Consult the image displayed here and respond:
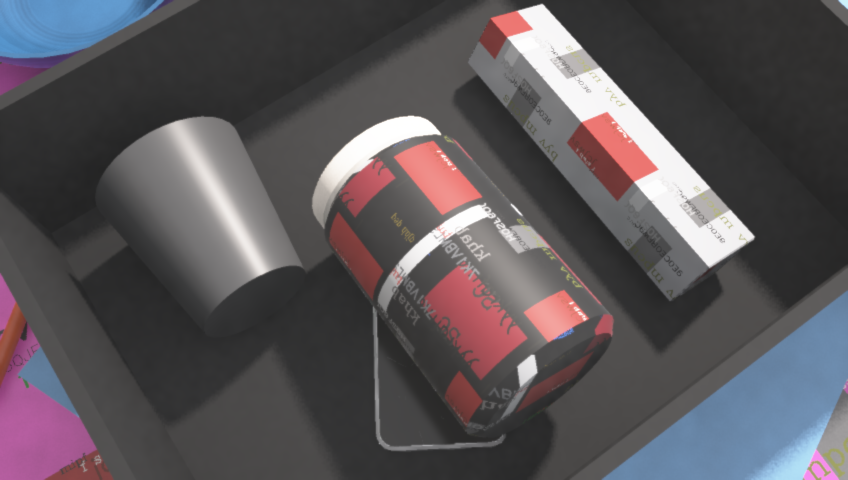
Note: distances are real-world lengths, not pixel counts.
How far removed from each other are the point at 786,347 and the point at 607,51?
0.698 feet

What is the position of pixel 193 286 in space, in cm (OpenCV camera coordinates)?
(-11.4, 2.3, 41.7)

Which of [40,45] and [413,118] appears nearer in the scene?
[413,118]

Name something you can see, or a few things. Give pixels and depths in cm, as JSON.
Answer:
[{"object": "cup", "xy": [202, 223], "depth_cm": 41.7}]

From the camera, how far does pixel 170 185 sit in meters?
0.421

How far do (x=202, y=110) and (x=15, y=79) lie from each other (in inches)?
5.70

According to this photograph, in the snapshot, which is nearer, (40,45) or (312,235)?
(312,235)

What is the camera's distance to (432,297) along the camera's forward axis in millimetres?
382

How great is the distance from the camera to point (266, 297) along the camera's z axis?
0.442 m

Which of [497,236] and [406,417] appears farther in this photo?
[406,417]

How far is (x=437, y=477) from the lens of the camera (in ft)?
1.469

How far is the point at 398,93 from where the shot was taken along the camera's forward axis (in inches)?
20.99

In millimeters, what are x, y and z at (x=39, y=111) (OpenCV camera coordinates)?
(-188, -63, 413)

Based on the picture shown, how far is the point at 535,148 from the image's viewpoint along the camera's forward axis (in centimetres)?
51.9

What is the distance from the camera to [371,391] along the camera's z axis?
46.5cm

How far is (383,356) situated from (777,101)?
0.269 m

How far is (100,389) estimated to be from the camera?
373mm

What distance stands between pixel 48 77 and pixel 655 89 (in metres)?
0.352
